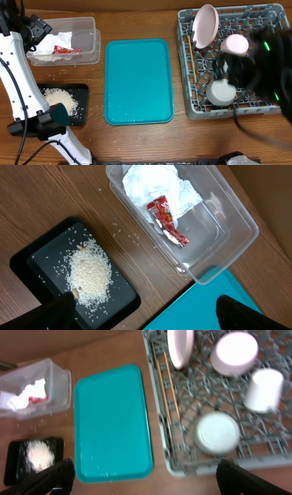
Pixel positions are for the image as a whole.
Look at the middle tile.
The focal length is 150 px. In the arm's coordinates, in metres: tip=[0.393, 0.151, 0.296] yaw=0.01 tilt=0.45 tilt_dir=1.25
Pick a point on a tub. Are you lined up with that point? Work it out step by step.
Tub: pixel (228, 224)
Going straight down, the gripper lands at: (128, 257)
Gap right in the picture ≈ 0.265 m
Gap up in the picture ≈ 0.089 m
Picture right, in the arm's axes = (cos(yaw), sin(yaw)) = (cos(0.01), sin(0.01)) = (1.000, 0.010)
Picture up, in the arm's axes = (-sin(yaw), cos(yaw)) = (-0.010, 1.000)
Move = gap right × picture right + gap up × picture up = 0.265 × (1.000, 0.010) + 0.089 × (-0.010, 1.000) = (0.264, 0.092) m
Target = tip + move = (0.393, 0.151) + (0.264, 0.092) = (0.657, 0.243) m
Length of the move = √(0.264² + 0.092²) = 0.280 m
Lined up (within 0.02 m)? 0.280 ≥ 0.02, so no
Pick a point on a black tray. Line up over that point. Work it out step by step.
Black tray: pixel (27, 260)
Going straight down, the gripper lands at: (128, 257)
Gap right in the picture ≈ -0.246 m
Gap up in the picture ≈ -0.009 m
Picture right, in the arm's axes = (cos(yaw), sin(yaw)) = (cos(0.01), sin(0.01)) = (1.000, 0.010)
Picture up, in the arm's axes = (-sin(yaw), cos(yaw)) = (-0.010, 1.000)
Move = gap right × picture right + gap up × picture up = -0.246 × (1.000, 0.010) + (-0.009) × (-0.010, 1.000) = (-0.246, -0.011) m
Target = tip + move = (0.393, 0.151) + (-0.246, -0.011) = (0.147, 0.140) m
Length of the move = √((-0.246)² + (-0.011)²) = 0.246 m
Already lined up (within 0.02 m)? 0.246 ≥ 0.02, so no
